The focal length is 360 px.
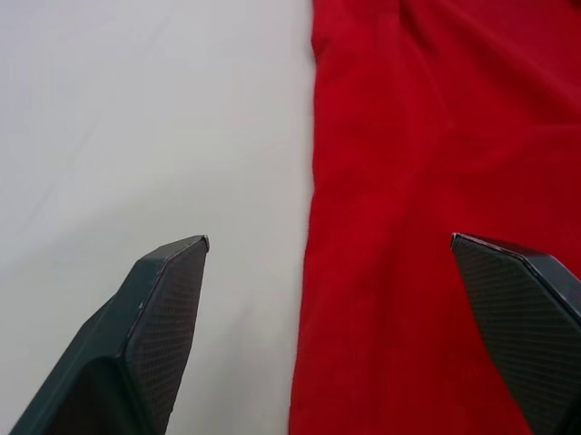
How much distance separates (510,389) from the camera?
0.07 metres

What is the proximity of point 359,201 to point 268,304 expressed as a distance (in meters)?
0.06

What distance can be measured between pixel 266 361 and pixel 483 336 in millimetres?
63

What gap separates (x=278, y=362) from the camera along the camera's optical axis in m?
0.11

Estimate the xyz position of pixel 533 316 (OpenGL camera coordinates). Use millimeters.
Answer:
(45, -19, -66)

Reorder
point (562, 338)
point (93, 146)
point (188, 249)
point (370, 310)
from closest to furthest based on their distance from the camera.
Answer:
point (562, 338) → point (188, 249) → point (370, 310) → point (93, 146)

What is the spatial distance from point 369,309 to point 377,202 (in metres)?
0.05

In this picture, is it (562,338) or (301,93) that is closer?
(562,338)

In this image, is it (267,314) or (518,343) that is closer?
(518,343)

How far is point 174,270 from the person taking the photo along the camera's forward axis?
7.4 cm

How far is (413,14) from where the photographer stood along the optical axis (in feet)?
0.67

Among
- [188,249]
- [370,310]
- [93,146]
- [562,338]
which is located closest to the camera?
[562,338]

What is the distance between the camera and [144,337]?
60 millimetres

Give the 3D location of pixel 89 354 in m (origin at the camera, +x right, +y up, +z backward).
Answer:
(-0.031, -0.022, -0.055)

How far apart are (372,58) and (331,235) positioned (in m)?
0.11

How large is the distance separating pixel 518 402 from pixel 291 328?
2.58 inches

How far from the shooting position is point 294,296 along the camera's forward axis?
125 millimetres

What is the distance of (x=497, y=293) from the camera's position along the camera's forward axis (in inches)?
3.04

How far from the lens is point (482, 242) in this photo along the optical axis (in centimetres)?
8.5

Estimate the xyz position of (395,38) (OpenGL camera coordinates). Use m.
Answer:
(0.058, 0.098, -0.195)

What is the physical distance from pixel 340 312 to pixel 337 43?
0.15 meters

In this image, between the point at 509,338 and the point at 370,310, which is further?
the point at 370,310

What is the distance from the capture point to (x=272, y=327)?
4.66 inches
